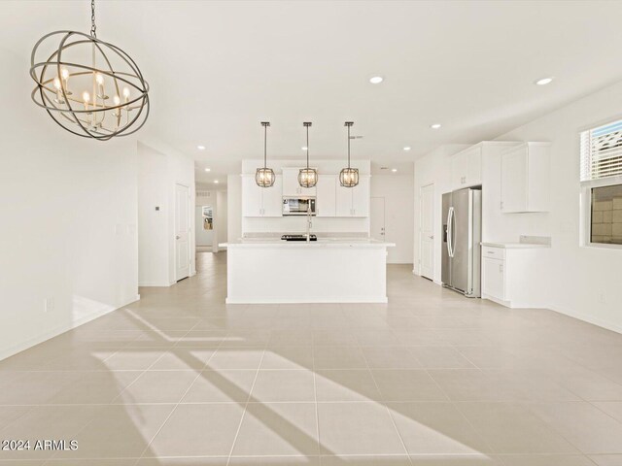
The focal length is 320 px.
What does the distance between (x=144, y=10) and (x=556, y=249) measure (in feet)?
18.1

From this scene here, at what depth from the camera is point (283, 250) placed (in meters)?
5.02

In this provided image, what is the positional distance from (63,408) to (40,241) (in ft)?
6.40

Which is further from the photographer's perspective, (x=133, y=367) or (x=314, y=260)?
(x=314, y=260)

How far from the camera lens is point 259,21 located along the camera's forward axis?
2.52m

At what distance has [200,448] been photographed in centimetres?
177

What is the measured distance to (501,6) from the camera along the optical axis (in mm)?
2354

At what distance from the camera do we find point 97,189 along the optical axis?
165 inches

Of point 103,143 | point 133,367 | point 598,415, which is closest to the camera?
point 598,415

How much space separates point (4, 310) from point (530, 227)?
6.62 m

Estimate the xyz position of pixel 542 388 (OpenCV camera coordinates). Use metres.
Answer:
(1.72, 1.16, 2.38)

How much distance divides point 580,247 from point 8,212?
6393mm

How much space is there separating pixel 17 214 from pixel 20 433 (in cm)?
209

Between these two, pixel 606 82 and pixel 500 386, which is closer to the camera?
pixel 500 386

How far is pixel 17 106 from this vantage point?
307 centimetres

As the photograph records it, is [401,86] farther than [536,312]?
No

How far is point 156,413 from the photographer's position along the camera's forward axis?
6.82 ft

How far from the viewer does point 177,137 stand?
584 cm

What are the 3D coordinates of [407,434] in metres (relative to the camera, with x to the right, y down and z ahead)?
(0.57, 1.18, 1.88)

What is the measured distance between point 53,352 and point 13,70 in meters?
2.69

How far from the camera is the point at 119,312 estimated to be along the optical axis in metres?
4.46

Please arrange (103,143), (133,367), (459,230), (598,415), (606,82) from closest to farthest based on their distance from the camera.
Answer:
(598,415), (133,367), (606,82), (103,143), (459,230)

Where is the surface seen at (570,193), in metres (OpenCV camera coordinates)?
(3.48, -0.53, 4.30)
